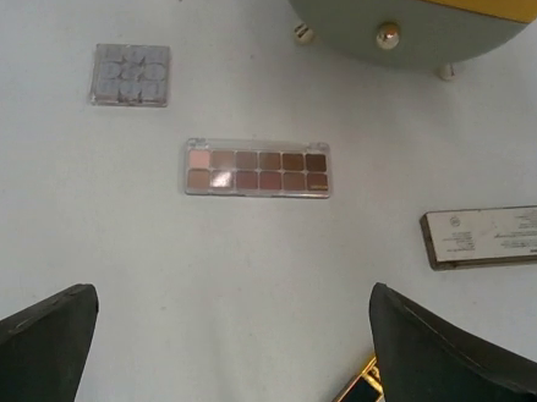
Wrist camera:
the grey palette at [131, 73] width: 7cm.
the gold-and-black lipstick camera distance: 34cm.
lens-to-brown palette at [255, 168] distance: 43cm.
dist the gold-and-black lipstick at [356, 396] to the dark flat case at [497, 237]: 19cm.
range the brown palette at [255, 168] to the grey palette at [131, 73]: 15cm.
the dark flat case depth value: 41cm.
